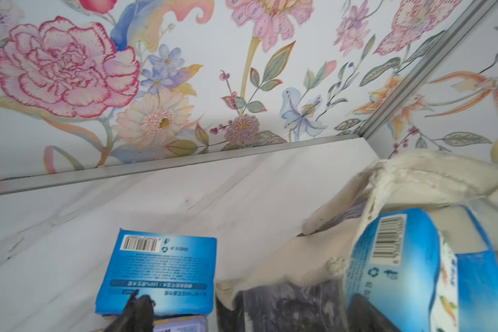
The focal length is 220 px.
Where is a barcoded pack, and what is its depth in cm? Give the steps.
Pixel: (165, 266)
Edge pixels: (106, 271), (213, 277)
Span in pixels = sqrt((213 - 106)^2 + (277 - 271)^2) = 107 px
Actual span ≈ 12.6 cm
Depth = focal length * actual span / span in pixels = 220 * 12.6 / 107 = 25.9 cm
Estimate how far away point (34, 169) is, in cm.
36.4
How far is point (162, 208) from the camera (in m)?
0.39
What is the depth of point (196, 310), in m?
0.27
